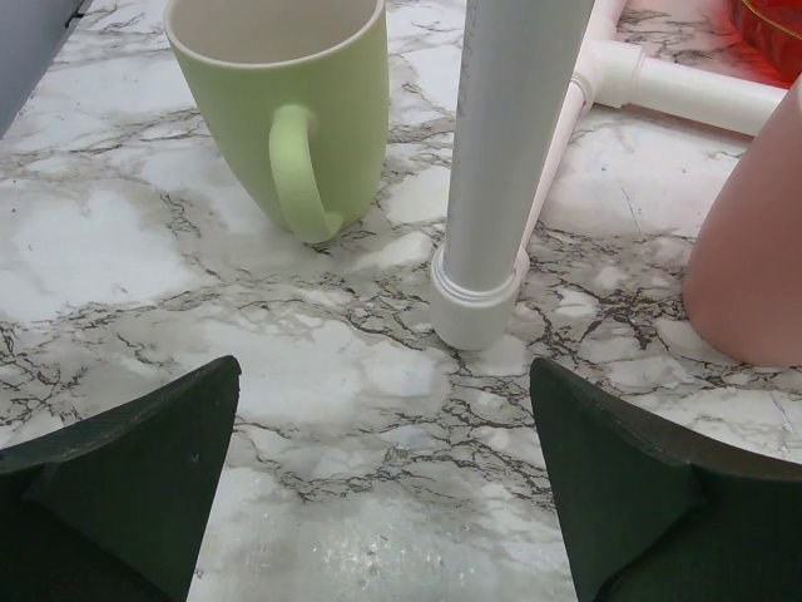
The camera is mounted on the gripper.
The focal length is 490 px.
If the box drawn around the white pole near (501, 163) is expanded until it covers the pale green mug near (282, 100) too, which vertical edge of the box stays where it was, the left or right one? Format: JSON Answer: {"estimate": "right"}
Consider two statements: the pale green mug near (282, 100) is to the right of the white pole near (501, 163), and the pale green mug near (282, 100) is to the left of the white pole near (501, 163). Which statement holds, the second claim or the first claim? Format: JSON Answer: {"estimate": "the second claim"}
